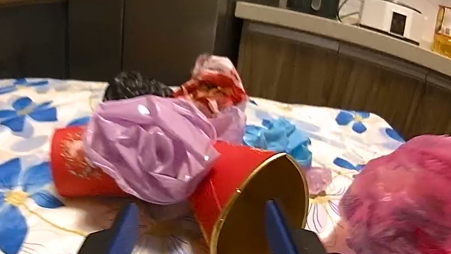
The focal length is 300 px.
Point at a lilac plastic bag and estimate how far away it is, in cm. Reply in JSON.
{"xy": [152, 143], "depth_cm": 15.6}
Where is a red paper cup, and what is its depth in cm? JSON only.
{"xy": [228, 202], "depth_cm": 13.9}
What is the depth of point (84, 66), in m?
1.127
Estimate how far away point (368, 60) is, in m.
0.757
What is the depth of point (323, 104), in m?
0.871
